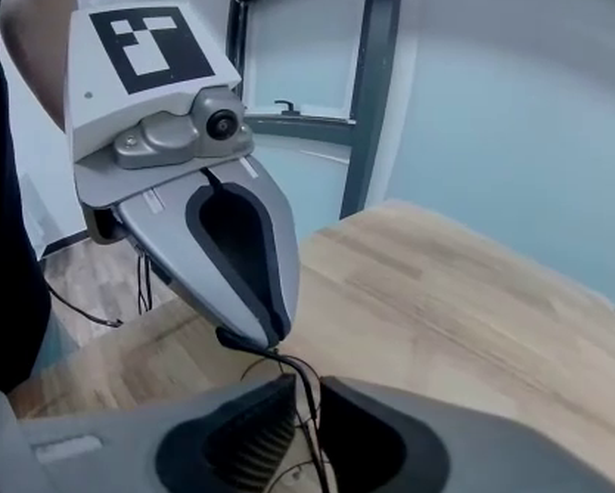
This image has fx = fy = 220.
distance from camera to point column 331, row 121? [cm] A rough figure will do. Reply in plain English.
Its depth is about 93 centimetres.

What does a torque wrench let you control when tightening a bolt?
It lets you control how much turning force is applied to the bolt.

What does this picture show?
Two grey gripper devices with dark finger pads are near a thin black cable above a light wooden table, with a window and pale blue wall behind.

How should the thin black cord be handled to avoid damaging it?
Grip it gently and move it slowly, without kinking it or pulling it hard.

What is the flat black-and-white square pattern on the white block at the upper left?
A fiducial marker

